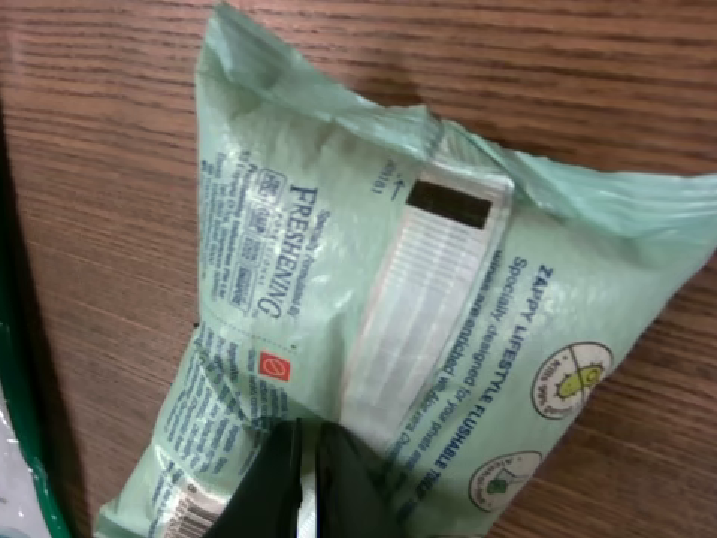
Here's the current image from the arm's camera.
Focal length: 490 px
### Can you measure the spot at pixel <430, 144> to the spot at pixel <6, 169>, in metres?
0.134

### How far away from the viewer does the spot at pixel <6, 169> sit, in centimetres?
13.9

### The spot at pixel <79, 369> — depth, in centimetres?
14.9

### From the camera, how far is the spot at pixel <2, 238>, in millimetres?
142

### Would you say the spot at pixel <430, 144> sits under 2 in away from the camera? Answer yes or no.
No.

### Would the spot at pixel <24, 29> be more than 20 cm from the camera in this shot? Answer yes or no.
No.

